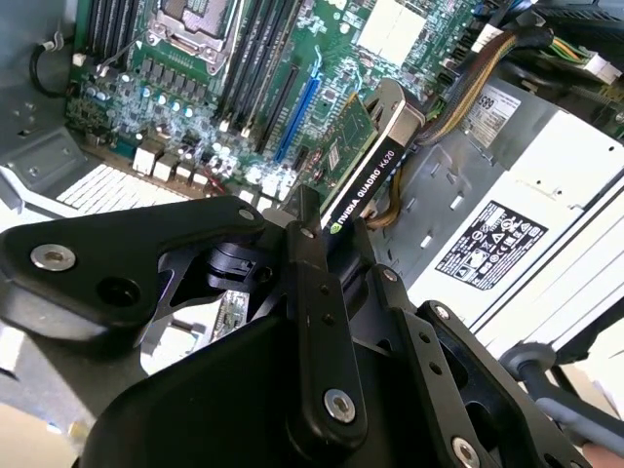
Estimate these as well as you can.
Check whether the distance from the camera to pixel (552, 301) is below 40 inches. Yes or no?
Yes.

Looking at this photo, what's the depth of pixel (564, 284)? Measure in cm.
~48.6 centimeters.

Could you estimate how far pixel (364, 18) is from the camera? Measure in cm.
~32.7 centimeters.

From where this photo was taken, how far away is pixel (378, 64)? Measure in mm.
~346 millimeters.

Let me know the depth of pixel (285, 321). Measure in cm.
~8.6 centimeters.

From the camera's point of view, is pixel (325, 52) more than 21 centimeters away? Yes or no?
Yes.

